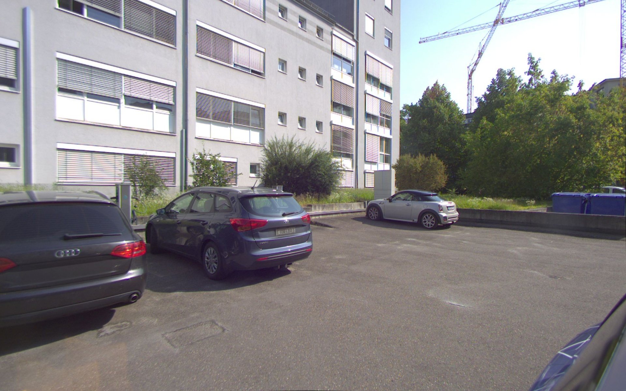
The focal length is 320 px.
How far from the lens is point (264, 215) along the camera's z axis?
201 inches

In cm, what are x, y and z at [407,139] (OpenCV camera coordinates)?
(1138, -578, 3738)

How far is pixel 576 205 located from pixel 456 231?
7.65 metres

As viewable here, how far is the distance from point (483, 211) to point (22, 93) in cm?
1699

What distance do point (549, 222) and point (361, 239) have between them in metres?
7.11

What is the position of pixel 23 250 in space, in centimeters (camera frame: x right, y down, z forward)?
(-254, 50, 288)

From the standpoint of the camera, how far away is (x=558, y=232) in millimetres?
10465

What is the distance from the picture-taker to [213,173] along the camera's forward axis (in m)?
13.5

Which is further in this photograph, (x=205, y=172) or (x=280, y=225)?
(x=205, y=172)

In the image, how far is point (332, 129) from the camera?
896 inches

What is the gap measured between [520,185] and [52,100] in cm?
2390

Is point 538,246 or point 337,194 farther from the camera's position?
point 337,194

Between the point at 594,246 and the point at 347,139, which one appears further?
the point at 347,139

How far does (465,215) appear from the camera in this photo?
13.3 metres

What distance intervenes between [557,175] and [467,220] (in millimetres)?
10845

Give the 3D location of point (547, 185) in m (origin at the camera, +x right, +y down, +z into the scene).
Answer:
(15.67, -0.39, 21.24)

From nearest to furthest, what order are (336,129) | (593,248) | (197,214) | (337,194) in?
(197,214)
(593,248)
(337,194)
(336,129)

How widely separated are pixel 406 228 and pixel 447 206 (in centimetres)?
182

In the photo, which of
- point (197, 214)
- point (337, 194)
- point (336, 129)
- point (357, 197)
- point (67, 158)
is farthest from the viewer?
point (336, 129)

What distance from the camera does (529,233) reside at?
1041 centimetres

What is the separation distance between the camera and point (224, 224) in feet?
16.7

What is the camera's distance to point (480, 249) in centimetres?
785

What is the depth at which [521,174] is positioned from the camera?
19.3 m
